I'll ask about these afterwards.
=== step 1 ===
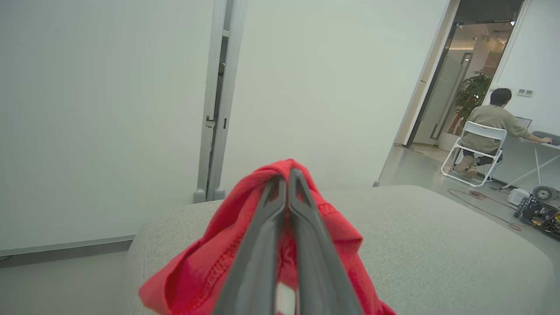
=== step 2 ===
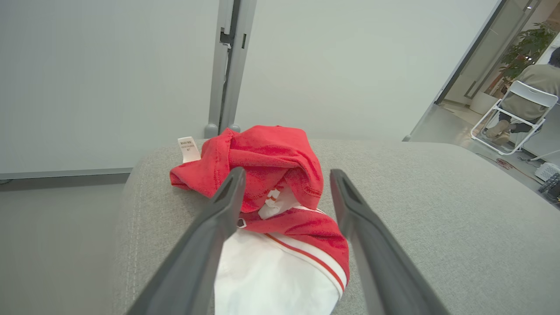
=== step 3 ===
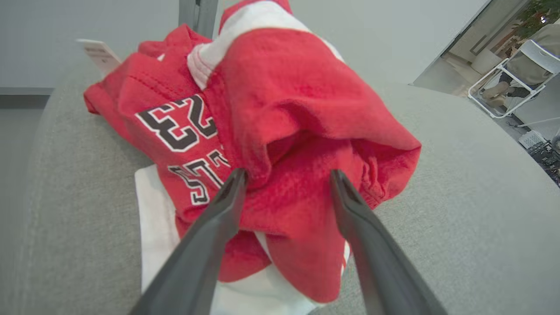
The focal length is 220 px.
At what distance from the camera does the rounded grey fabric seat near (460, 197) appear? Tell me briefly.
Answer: Maybe 0.28m.
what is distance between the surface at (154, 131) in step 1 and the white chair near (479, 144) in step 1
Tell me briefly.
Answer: They're about 3.25m apart.
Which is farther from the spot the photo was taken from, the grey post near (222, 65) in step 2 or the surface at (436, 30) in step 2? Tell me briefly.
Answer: The surface at (436, 30) in step 2 is the farther one.
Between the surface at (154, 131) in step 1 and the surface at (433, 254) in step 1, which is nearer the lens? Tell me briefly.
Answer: Going with the surface at (433, 254) in step 1.
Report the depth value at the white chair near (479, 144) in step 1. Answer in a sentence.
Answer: The camera is 2.43m from the white chair near (479, 144) in step 1.
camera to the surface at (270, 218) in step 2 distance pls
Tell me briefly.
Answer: Its depth is about 0.23m.
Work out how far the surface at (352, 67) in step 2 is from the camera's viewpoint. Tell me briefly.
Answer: Roughly 0.73m from the viewpoint.
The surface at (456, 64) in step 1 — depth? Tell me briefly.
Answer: The surface at (456, 64) in step 1 sits about 3.82m away.
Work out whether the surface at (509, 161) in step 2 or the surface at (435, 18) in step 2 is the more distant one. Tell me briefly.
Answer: The surface at (509, 161) in step 2, I'd say.
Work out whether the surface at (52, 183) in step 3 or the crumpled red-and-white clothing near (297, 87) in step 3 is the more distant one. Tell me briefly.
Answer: Looks like the surface at (52, 183) in step 3.
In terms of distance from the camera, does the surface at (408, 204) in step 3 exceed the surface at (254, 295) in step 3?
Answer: yes
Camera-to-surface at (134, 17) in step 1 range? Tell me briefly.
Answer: 0.50m.
